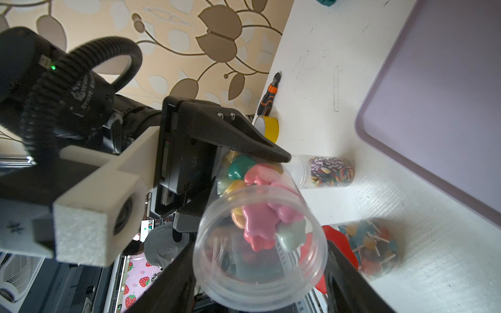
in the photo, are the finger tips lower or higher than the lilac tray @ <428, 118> Lower
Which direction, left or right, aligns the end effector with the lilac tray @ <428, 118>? Right
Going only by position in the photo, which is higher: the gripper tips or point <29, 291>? The gripper tips
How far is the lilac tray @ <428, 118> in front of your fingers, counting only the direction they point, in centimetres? Roughly 15.7 cm
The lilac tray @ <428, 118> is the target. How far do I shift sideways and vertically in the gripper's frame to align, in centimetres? 22.0 cm right and 2.6 cm up
